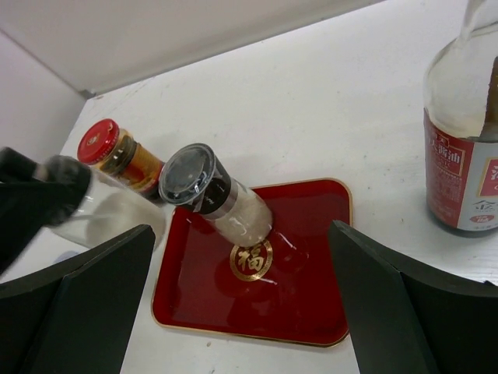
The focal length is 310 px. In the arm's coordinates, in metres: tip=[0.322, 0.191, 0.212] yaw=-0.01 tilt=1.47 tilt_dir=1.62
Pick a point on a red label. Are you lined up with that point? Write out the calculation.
Red label: pixel (448, 153)
Spot straight below the gripper: (340, 306)
Gap right in the picture ≈ 0.106 m
Gap up in the picture ≈ 0.047 m
Picture right, in the arm's axes = (cos(yaw), sin(yaw)) = (cos(-0.01), sin(-0.01)) = (1.000, -0.010)
Picture up, in the arm's axes = (-sin(yaw), cos(yaw)) = (0.010, 1.000)
Move = gap right * picture right + gap up * picture up = 0.106 * (1.000, -0.010) + 0.047 * (0.010, 1.000) = (0.106, 0.046) m
Goal = tip + move = (0.322, 0.191) + (0.106, 0.046) = (0.428, 0.237) m
Length of the move = sqrt(0.106^2 + 0.046^2) = 0.116 m
Lined up (within 0.02 m)? 0.116 >= 0.02, so no
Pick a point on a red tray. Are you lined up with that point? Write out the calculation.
Red tray: pixel (285, 300)
Spot straight below the gripper: (340, 306)
Gap right in the picture ≈ -0.054 m
Gap up in the picture ≈ 0.011 m
Picture right, in the arm's axes = (cos(yaw), sin(yaw)) = (cos(-0.01), sin(-0.01)) = (1.000, -0.010)
Picture up, in the arm's axes = (-sin(yaw), cos(yaw)) = (0.010, 1.000)
Move = gap right * picture right + gap up * picture up = -0.054 * (1.000, -0.010) + 0.011 * (0.010, 1.000) = (-0.054, 0.012) m
Goal = tip + move = (0.322, 0.191) + (-0.054, 0.012) = (0.268, 0.203) m
Length of the move = sqrt((-0.054)^2 + 0.012^2) = 0.055 m
Lined up (within 0.02 m)? 0.055 >= 0.02, so no
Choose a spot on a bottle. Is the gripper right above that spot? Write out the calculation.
Bottle: pixel (461, 85)
Spot straight below the gripper: (340, 306)
Gap right in the picture ≈ 0.112 m
Gap up in the picture ≈ 0.054 m
Picture right, in the arm's axes = (cos(yaw), sin(yaw)) = (cos(-0.01), sin(-0.01)) = (1.000, -0.010)
Picture up, in the arm's axes = (-sin(yaw), cos(yaw)) = (0.010, 1.000)
Move = gap right * picture right + gap up * picture up = 0.112 * (1.000, -0.010) + 0.054 * (0.010, 1.000) = (0.113, 0.053) m
Goal = tip + move = (0.322, 0.191) + (0.113, 0.053) = (0.435, 0.244) m
Length of the move = sqrt(0.113^2 + 0.053^2) = 0.125 m
Lined up (within 0.02 m)? 0.125 >= 0.02, so no
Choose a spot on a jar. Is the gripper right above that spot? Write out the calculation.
Jar: pixel (196, 183)
Spot straight below the gripper: (340, 306)
Gap right in the picture ≈ -0.074 m
Gap up in the picture ≈ 0.081 m
Picture right, in the arm's axes = (cos(yaw), sin(yaw)) = (cos(-0.01), sin(-0.01)) = (1.000, -0.010)
Picture up, in the arm's axes = (-sin(yaw), cos(yaw)) = (0.010, 1.000)
Move = gap right * picture right + gap up * picture up = -0.074 * (1.000, -0.010) + 0.081 * (0.010, 1.000) = (-0.073, 0.082) m
Goal = tip + move = (0.322, 0.191) + (-0.073, 0.082) = (0.249, 0.273) m
Length of the move = sqrt((-0.073)^2 + 0.082^2) = 0.110 m
Lined up (within 0.02 m)? 0.110 >= 0.02, so no
